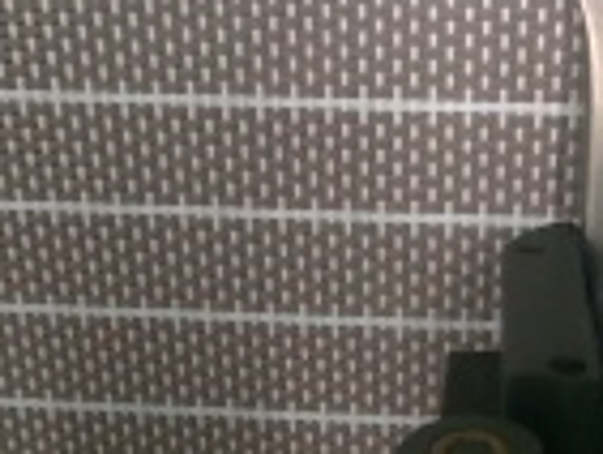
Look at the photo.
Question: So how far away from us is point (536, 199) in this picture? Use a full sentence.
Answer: The z-distance from the camera to point (536, 199) is 102 mm.

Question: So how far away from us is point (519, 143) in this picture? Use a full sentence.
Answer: The z-distance from the camera to point (519, 143) is 101 mm.

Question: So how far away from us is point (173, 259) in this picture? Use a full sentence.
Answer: The z-distance from the camera to point (173, 259) is 116 mm.

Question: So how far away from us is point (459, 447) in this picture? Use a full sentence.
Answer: The z-distance from the camera to point (459, 447) is 70 mm.

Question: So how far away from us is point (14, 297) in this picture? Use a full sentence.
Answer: The z-distance from the camera to point (14, 297) is 123 mm.

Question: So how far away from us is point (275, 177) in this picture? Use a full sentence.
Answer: The z-distance from the camera to point (275, 177) is 109 mm.

